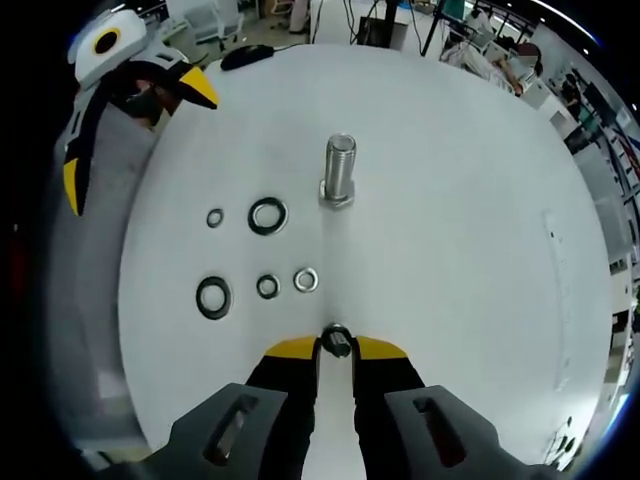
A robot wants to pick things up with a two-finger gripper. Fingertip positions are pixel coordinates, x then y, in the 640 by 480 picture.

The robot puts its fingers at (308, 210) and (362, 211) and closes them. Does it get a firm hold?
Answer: No

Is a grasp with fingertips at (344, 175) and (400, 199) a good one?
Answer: No

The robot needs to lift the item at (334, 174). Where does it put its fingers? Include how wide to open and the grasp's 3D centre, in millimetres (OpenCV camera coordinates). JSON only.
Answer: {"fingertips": [[310, 171], [365, 173]], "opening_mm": 40, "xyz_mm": [8, -53, 148]}

